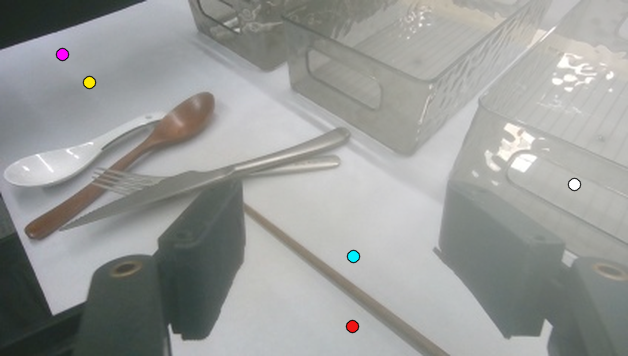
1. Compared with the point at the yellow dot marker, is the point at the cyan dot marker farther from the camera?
No.
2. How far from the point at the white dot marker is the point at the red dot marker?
Around 8.1 in.
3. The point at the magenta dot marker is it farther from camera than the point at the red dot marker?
Yes.
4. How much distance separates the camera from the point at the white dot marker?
Around 9.7 in.
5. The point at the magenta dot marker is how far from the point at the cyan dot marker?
Around 17.1 in.
